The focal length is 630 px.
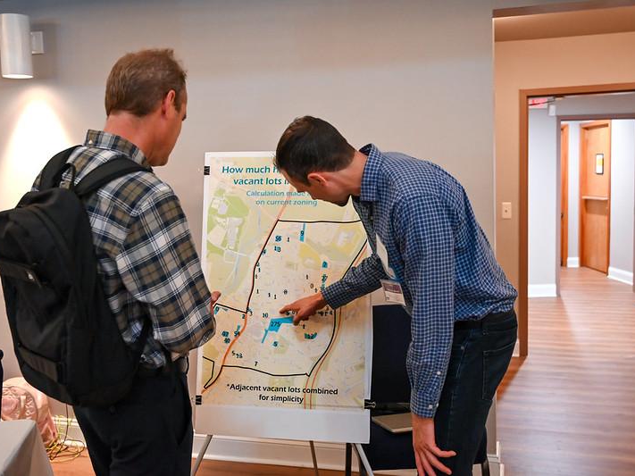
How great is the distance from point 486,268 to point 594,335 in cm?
471

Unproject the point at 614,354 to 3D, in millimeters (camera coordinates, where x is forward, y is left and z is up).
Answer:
(5054, -2338, -923)

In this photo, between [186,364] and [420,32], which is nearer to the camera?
[186,364]

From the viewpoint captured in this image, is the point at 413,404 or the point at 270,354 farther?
the point at 270,354

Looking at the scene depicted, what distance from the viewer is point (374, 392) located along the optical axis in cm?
251

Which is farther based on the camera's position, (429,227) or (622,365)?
(622,365)

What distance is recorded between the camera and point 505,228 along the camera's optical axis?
502 centimetres

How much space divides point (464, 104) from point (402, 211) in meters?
1.52

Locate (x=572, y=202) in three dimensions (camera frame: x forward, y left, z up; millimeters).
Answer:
(10133, -4043, 566)

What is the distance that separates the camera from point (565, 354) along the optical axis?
5.12 meters

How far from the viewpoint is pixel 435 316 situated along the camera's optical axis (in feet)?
4.73

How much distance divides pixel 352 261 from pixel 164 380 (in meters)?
1.11

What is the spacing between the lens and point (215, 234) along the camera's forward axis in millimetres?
2525

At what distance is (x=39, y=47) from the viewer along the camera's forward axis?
127 inches

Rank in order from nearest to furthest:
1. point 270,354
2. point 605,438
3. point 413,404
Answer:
point 413,404 < point 270,354 < point 605,438

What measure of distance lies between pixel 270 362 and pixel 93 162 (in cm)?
123

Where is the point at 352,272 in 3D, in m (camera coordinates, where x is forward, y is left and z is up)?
(2.18, -0.12, -0.12)

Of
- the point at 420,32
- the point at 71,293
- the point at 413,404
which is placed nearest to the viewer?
the point at 71,293

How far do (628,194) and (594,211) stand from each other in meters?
1.22

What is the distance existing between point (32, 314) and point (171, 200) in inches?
15.7

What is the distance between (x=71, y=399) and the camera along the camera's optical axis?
1351 millimetres

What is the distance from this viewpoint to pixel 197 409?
242 centimetres

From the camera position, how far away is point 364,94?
9.51 ft
